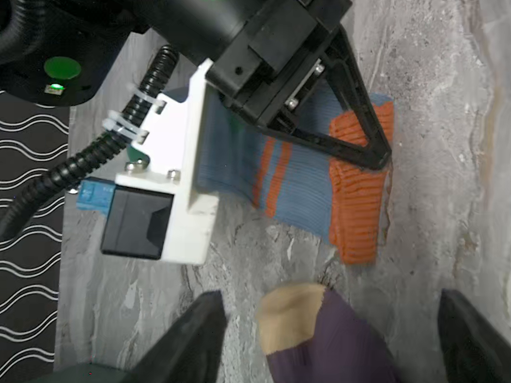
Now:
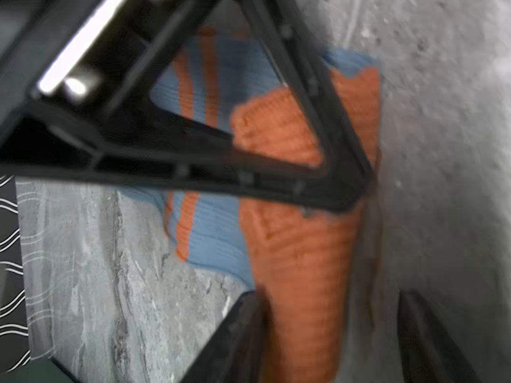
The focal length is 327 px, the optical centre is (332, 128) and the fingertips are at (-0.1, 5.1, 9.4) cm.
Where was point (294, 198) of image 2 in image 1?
[357, 160]
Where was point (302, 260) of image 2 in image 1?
[359, 193]
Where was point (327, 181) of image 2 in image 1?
[371, 153]
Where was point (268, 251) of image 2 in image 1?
[343, 186]
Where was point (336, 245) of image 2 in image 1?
[374, 187]
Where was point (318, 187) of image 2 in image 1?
[366, 155]
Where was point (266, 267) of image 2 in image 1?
[342, 196]
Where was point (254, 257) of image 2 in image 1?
[336, 191]
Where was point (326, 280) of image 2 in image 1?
[370, 203]
